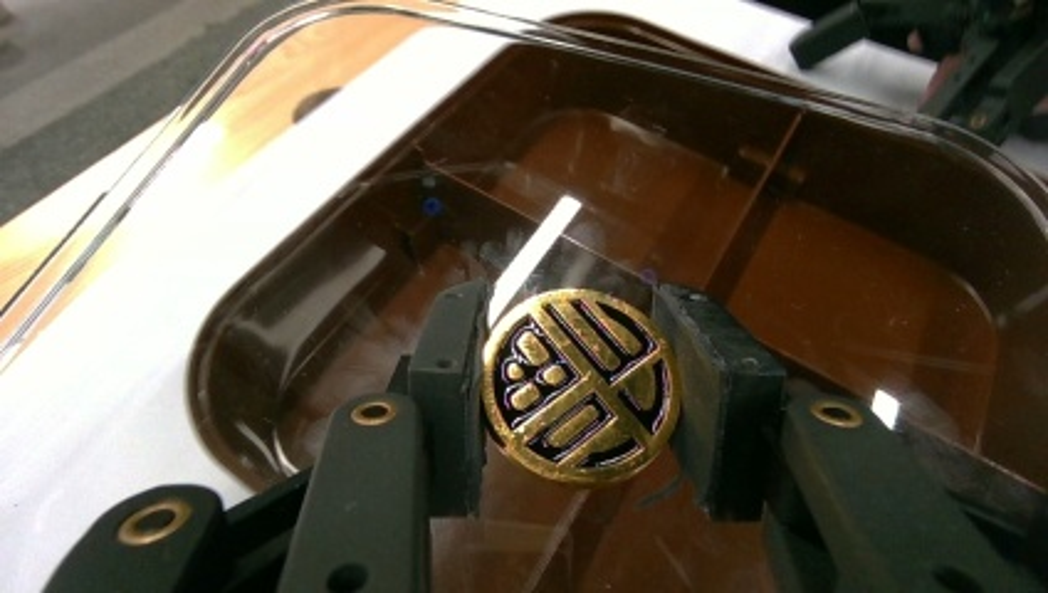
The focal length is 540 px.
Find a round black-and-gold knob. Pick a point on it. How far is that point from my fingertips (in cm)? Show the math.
Where the fingertips would meet: at (569, 332), depth ≈ 11.4 cm
Round black-and-gold knob: at (579, 386), depth ≈ 8.3 cm
Ahead = object depth - fingertip depth = 8.3 - 11.4 = -3.1 cm
Right of the fingertips ≈ -0.1 cm
Down from the fingertips ≈ 0.6 cm
Straight-line distance = √(ahead² + right² + down²) = √((-3.1)² + (-0.1)² + 0.6²) = 3.2 cm
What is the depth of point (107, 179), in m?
0.306
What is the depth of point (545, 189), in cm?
28.1
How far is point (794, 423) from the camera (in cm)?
6.7
